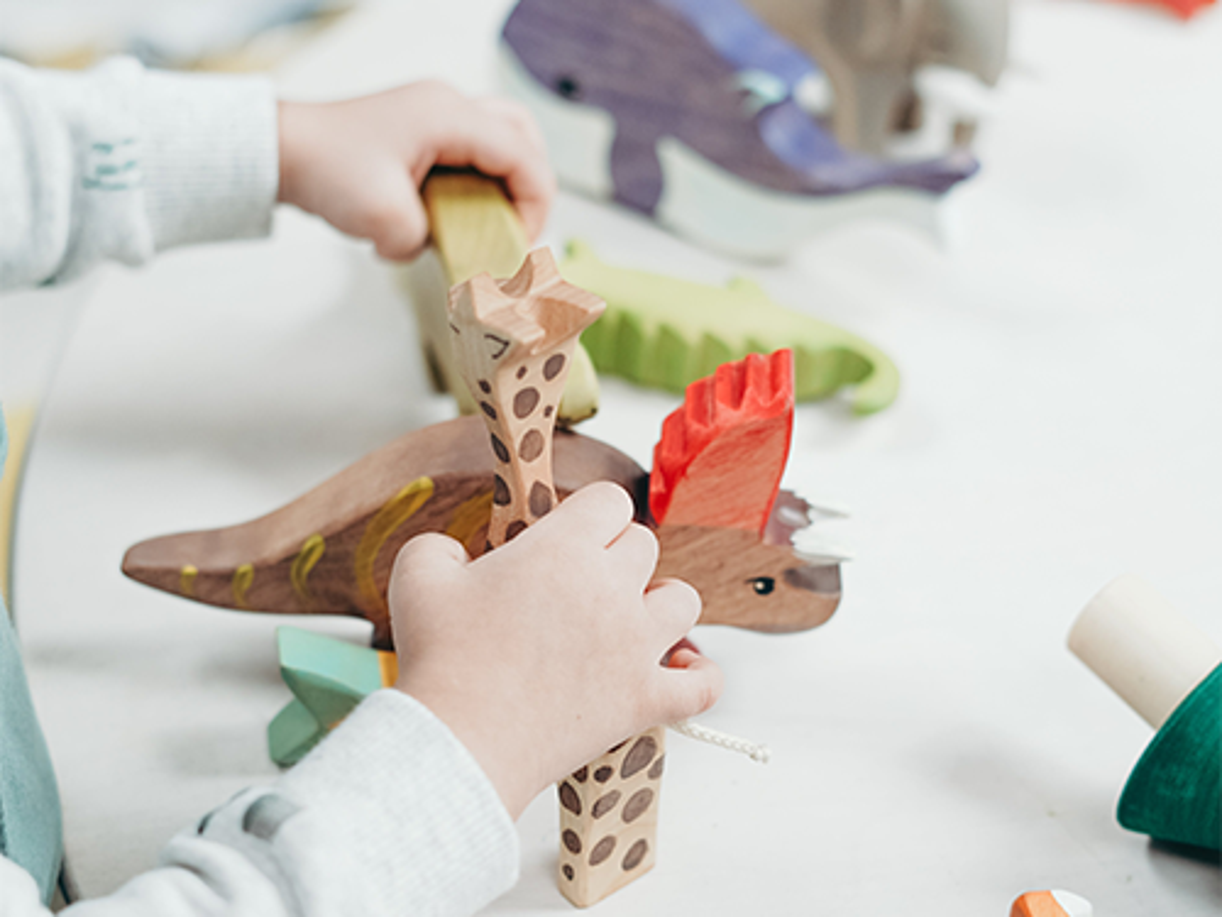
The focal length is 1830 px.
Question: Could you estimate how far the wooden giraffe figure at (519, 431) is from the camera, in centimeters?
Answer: 47.8 centimeters

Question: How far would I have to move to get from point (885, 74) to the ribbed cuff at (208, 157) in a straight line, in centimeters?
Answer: 31.9 centimeters

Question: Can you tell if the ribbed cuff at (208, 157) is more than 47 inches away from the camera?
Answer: no

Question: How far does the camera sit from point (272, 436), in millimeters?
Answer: 669 millimeters

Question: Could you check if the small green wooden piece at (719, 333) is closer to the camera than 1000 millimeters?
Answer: yes

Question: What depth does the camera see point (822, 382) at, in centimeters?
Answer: 68.9 centimeters

